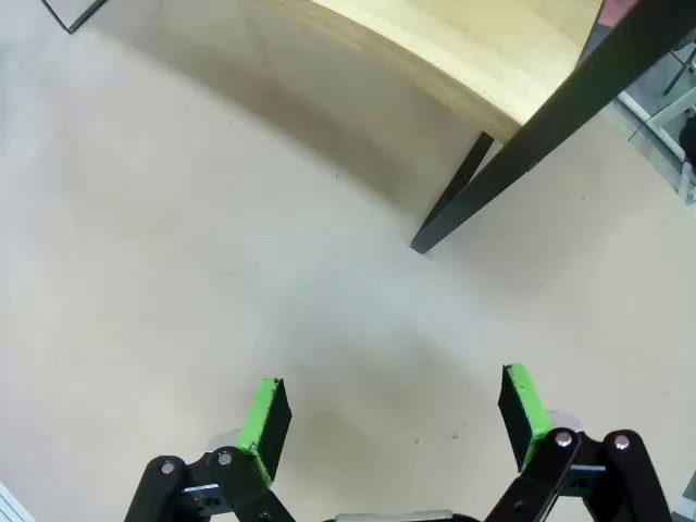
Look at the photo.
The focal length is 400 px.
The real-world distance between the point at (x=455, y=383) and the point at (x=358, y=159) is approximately 16 centimetres.
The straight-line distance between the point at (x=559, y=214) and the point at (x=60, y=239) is 37 centimetres.
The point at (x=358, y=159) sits 26 centimetres from the camera.
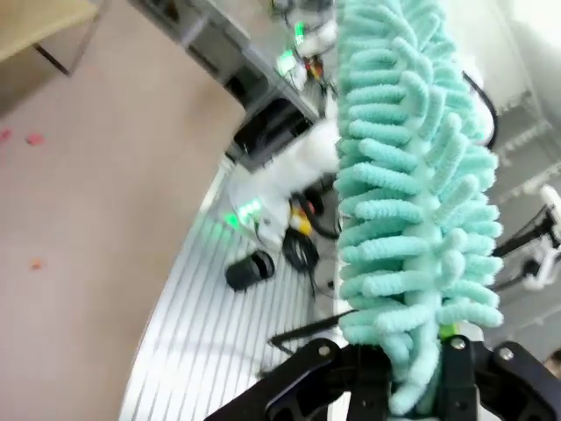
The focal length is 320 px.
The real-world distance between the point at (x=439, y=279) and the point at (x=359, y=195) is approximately 4 centimetres.
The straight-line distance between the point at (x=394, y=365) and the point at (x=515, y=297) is 264 centimetres.
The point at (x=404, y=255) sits 10 centimetres from the camera.
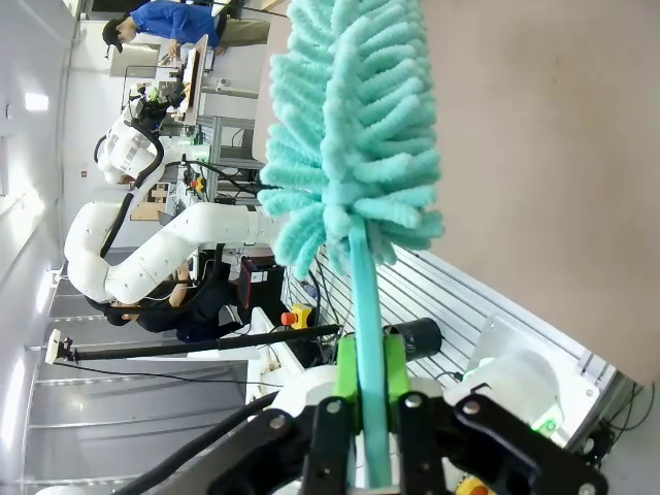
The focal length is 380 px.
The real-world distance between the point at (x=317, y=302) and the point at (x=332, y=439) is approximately 98 centimetres.
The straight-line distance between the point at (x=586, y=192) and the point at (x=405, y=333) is 43 centimetres.
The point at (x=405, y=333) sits 67 centimetres from the camera.
